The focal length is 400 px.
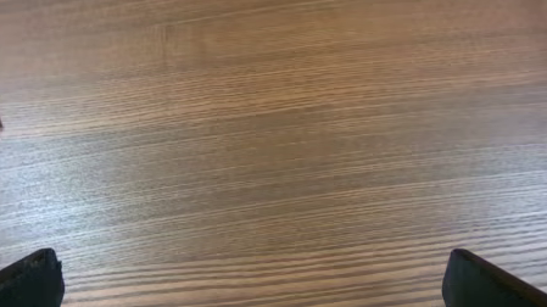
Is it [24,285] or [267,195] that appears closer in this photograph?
[24,285]

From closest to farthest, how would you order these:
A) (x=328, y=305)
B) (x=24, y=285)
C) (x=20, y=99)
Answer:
(x=24, y=285) < (x=328, y=305) < (x=20, y=99)

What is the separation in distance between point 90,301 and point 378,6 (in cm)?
37.3

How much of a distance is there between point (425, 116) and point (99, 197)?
0.981 feet

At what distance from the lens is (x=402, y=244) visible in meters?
0.339

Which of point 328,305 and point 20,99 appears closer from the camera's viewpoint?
point 328,305

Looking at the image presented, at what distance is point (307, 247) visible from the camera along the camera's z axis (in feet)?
1.097

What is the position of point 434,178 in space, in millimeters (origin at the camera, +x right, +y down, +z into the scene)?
(140, 21, 353)

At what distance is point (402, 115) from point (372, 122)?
0.097ft

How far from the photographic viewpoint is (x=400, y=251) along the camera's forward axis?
0.338 m

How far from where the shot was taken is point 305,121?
35.9cm

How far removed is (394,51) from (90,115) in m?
0.291

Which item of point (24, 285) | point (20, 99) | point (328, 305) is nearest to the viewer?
point (24, 285)

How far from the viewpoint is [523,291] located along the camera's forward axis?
0.074 m

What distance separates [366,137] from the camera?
35.9 cm

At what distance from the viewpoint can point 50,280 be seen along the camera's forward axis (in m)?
0.090

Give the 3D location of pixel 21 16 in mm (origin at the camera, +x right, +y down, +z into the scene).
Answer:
(-249, -135, 370)

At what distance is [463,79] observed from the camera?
0.377 meters

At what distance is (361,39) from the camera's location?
1.251ft

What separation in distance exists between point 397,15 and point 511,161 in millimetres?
172

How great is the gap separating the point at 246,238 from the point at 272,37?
189mm

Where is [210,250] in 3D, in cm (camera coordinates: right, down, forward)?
(-5.3, 8.0, 33.0)
